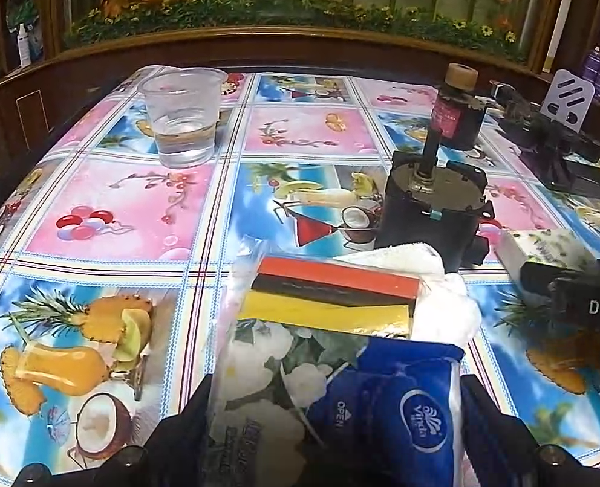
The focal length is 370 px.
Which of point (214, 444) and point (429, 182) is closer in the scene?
point (214, 444)

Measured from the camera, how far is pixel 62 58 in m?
1.007

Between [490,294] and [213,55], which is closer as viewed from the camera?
[490,294]

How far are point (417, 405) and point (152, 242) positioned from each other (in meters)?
0.203

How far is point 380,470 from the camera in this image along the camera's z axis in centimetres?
8.0

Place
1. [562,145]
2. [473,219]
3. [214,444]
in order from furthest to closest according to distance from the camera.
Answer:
1. [562,145]
2. [473,219]
3. [214,444]

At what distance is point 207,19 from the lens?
1080 millimetres

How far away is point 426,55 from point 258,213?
117.5 cm

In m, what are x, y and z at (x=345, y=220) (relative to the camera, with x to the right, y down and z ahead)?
(0.033, -0.017, 0.267)

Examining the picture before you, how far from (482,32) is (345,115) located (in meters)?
1.151

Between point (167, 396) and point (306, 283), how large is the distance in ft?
0.287

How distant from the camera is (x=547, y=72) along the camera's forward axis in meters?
1.247

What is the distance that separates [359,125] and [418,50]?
37.92 inches

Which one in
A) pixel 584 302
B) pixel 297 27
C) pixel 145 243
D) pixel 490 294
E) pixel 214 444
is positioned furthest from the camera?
pixel 297 27

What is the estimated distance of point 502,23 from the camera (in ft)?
3.632

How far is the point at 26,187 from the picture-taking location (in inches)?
10.61

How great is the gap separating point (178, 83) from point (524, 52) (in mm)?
1452

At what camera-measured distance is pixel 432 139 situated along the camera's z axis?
188mm

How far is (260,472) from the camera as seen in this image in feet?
0.265

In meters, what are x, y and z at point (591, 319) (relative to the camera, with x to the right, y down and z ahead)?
(0.131, 0.032, 0.127)

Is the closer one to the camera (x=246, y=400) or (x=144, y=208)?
(x=246, y=400)

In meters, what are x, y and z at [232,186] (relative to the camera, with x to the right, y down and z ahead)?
(-0.055, -0.046, 0.295)

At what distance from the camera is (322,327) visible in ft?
0.533
